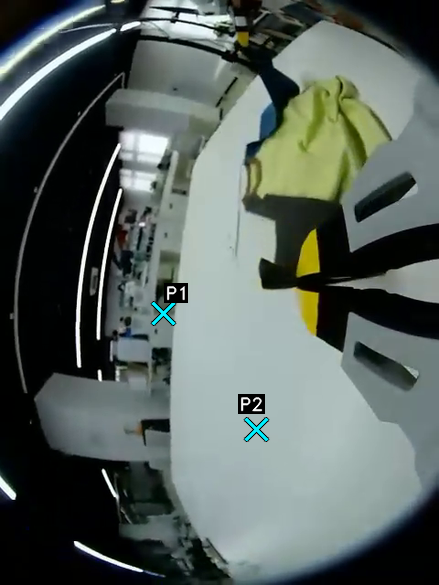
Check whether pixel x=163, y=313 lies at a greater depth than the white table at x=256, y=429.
yep
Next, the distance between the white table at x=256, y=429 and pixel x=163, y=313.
Approximately 210.4 centimetres.
